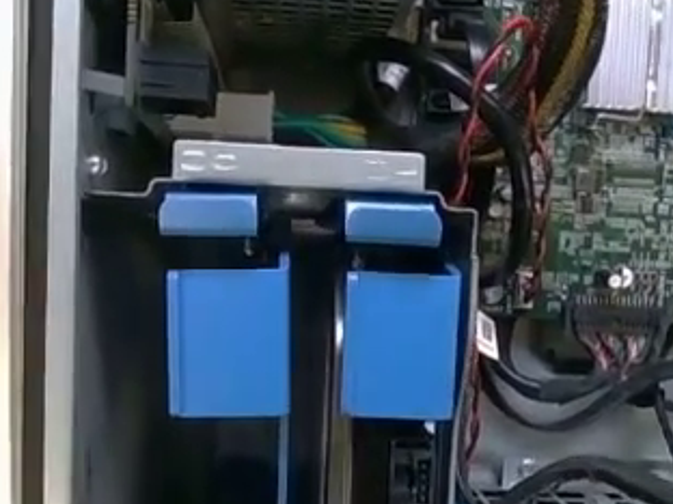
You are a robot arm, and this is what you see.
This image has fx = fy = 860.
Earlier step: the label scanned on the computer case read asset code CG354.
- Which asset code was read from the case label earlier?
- CG354
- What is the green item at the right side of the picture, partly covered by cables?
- A circuit board
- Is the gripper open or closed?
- No gripper is visible
- I want to know how far the point @ <415, 490> is from the spot at <589, 494>.
- 15 cm
- the point @ <415, 490> further than 30 cm from cam
Return a boolean.
- false
- Is the spot at <268, 339> in excess of 30 cm from the lens? Return a boolean.
- false
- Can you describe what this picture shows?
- It shows the inside of a computer case, with blue plastic pieces in a dark metal bay on the left and cables running over a green circuit board on the right.
